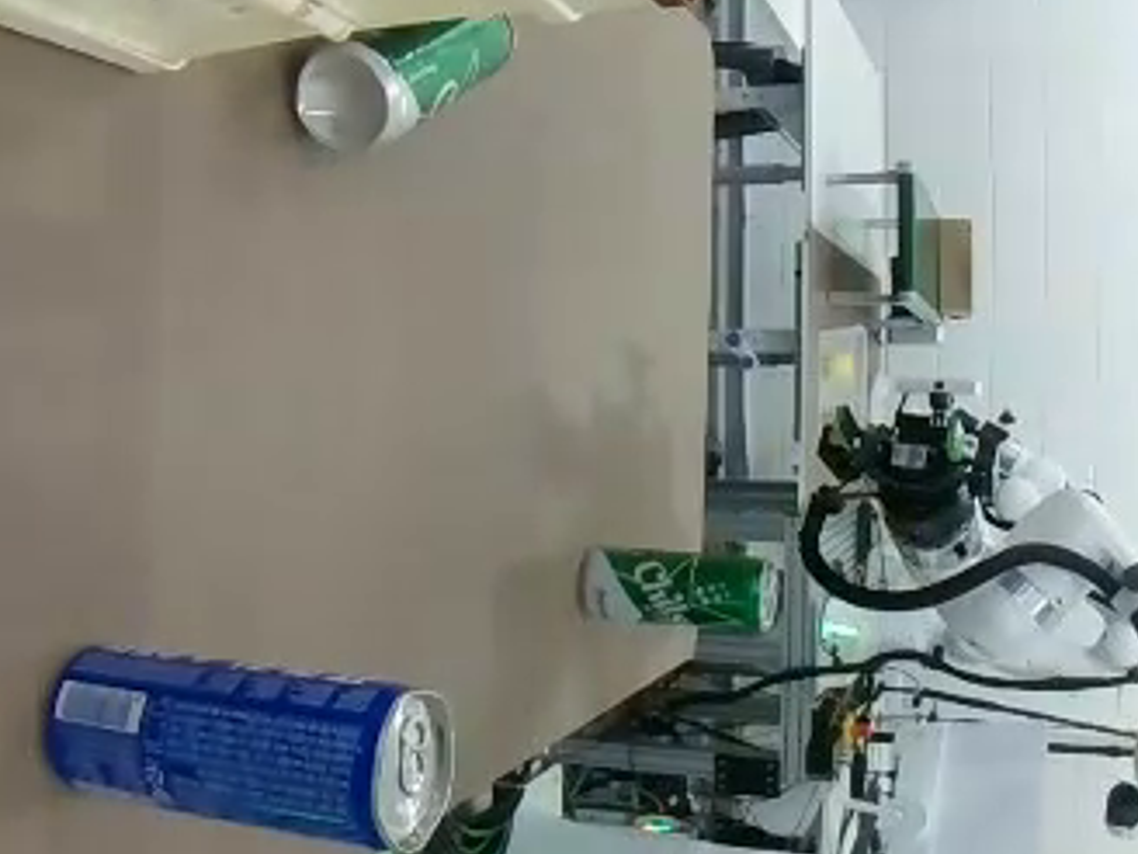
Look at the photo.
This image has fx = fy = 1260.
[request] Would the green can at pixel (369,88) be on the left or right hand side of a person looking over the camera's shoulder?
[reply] left
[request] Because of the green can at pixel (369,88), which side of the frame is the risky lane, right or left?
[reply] left
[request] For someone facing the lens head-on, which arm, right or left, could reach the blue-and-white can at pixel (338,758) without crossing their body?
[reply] right
